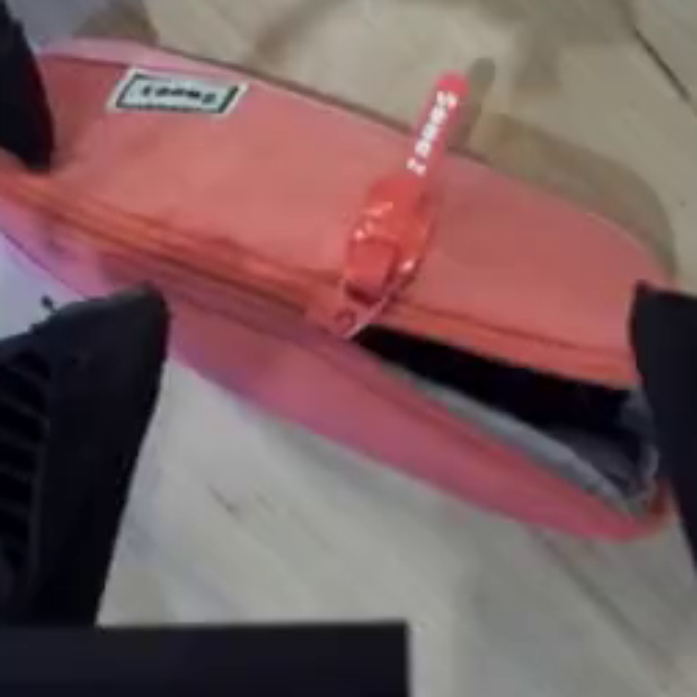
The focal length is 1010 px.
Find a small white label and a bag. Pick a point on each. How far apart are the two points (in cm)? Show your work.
Small white label: at (150, 89), depth ~ 27.4 cm
Bag: at (396, 291), depth ~ 24.5 cm
Difference across the image ~ 8.6 cm
Depth difference = 27.4 - 24.5 = 2.9 cm
Distance = sqrt(difference across the image**2 + depth difference**2) = sqrt(8.6**2 + 2.9**2) = 9.1 cm
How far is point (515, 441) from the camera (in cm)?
26.7
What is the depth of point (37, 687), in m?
0.10
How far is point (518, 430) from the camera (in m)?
0.27
